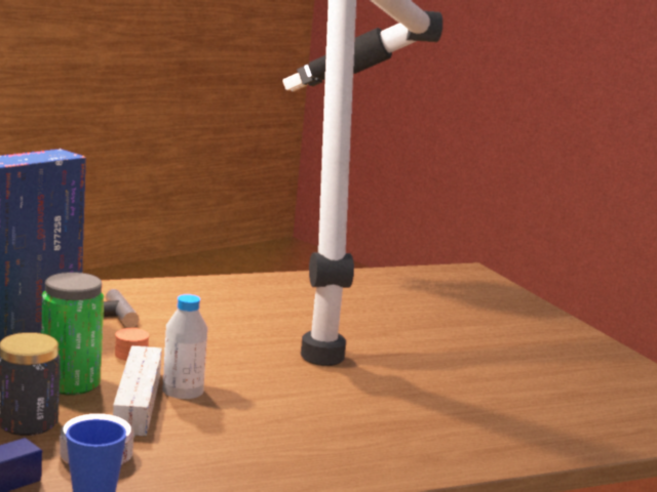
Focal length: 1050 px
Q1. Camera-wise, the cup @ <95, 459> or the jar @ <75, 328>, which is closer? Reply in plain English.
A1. Going with the cup.

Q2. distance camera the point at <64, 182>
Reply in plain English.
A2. The camera is 1.45 meters from the point at <64, 182>.

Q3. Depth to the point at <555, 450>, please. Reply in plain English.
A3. Around 1.37 meters.

